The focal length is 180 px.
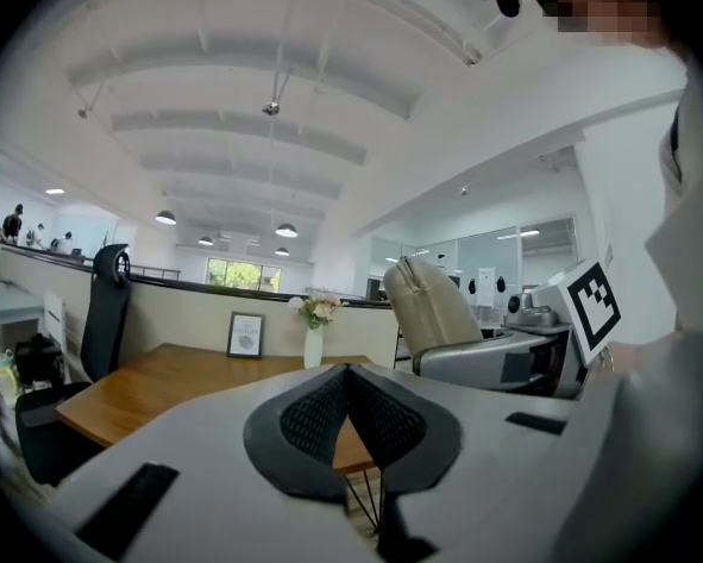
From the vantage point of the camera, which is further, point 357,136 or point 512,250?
point 357,136

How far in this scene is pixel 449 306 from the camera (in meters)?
0.120

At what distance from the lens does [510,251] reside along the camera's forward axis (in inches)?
91.49

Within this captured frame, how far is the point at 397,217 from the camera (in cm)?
245.5

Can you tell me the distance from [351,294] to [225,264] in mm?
4374

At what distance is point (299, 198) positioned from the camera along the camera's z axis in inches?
168.29

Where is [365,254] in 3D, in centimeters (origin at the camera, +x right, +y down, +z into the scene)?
(30.1, -57.5, 372.5)

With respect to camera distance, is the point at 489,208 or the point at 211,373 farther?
the point at 489,208

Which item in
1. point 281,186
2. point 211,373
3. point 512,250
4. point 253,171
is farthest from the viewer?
point 281,186

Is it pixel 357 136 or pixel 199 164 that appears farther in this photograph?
pixel 199 164

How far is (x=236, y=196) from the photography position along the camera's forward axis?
13.350 ft

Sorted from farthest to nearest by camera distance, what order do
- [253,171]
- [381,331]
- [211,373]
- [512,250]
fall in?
1. [253,171]
2. [512,250]
3. [381,331]
4. [211,373]

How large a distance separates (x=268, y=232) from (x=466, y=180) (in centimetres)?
584.1

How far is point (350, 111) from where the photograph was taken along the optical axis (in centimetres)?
202.4

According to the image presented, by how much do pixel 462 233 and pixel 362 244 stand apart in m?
2.017

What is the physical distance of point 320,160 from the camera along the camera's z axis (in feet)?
10.165

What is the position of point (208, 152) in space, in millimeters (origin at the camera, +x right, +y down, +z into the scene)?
(-2924, -2619, 2578)

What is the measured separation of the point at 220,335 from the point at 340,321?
57.6 centimetres

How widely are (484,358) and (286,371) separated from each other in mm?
703

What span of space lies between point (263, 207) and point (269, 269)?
1995mm

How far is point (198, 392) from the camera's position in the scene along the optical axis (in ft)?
1.230

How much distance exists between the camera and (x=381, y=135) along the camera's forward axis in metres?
2.452

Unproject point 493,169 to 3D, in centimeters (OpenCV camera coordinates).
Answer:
(115.1, -89.5, 108.5)
